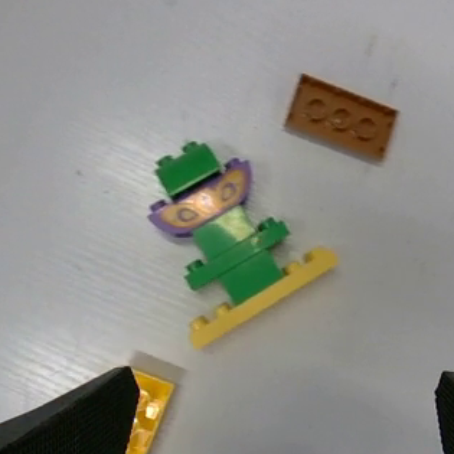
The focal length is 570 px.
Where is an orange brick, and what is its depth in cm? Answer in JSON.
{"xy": [332, 114], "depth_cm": 33.8}
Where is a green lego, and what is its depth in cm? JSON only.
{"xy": [179, 172], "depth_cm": 30.0}
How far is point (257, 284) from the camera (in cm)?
31.9
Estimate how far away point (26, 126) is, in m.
0.325
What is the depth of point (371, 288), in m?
0.359
